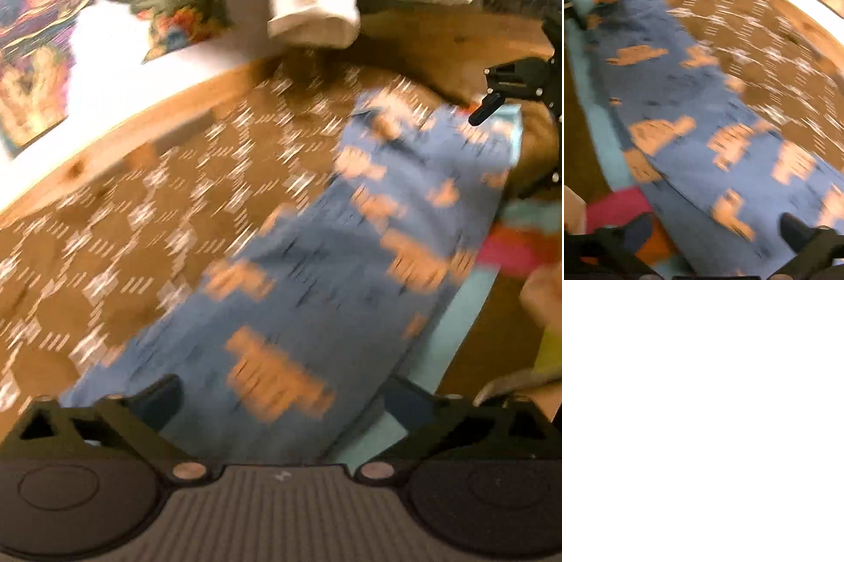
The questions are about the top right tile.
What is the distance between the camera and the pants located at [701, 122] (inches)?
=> Estimated at 11.2 inches.
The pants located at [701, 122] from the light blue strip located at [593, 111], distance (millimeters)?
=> Looks like 136 millimeters.
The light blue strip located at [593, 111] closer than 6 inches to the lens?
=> No.
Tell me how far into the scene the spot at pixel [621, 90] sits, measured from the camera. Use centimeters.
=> It's roughly 28.2 centimeters from the lens.
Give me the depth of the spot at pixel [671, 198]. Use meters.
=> It's about 0.207 meters away.
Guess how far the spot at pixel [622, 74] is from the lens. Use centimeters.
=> I'd say 30.0 centimeters.
